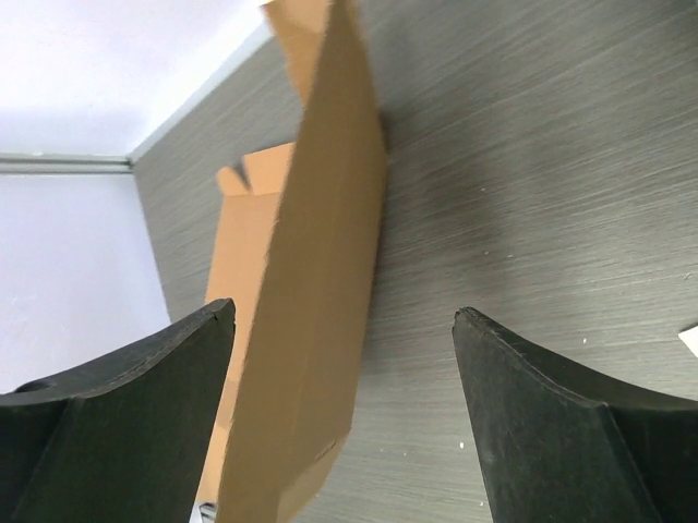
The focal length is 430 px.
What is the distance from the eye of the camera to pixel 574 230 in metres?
0.340

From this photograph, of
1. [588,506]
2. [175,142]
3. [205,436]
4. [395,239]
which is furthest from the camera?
[175,142]

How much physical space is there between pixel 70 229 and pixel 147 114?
27.3 centimetres

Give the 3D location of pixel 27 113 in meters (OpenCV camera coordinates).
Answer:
(-0.479, -0.218, 0.627)

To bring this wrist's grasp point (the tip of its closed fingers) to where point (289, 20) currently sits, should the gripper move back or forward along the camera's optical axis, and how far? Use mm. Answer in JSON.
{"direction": "forward", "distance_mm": 137}

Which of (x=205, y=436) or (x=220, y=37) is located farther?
(x=220, y=37)

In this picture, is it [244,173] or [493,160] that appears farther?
[244,173]

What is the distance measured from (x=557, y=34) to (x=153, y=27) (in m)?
0.453

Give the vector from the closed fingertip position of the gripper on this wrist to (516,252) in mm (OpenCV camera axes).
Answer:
(148, -26, 224)

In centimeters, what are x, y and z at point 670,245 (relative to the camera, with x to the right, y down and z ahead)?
(22.8, -1.1, 30.1)

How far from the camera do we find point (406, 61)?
0.413 metres

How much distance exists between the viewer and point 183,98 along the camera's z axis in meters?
0.677

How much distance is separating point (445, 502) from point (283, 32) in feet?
1.585

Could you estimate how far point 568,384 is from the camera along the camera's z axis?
0.079 meters

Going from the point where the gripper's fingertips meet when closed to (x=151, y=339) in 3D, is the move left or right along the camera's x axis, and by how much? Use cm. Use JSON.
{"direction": "left", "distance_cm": 4.7}

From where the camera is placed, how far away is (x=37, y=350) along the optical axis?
0.724m

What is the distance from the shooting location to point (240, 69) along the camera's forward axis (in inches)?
22.64

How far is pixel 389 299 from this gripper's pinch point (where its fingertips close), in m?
0.326

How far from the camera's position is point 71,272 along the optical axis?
0.784m

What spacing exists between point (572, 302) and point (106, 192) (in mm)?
862

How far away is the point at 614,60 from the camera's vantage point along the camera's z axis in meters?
0.305

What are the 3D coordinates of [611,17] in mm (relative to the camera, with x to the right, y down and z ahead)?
(187, -174, 303)

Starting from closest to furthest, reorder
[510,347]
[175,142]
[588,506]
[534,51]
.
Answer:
[588,506] < [510,347] < [534,51] < [175,142]

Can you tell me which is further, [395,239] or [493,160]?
[395,239]

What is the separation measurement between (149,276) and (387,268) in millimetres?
605

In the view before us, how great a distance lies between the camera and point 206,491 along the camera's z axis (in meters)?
0.709

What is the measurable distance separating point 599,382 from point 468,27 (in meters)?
0.372
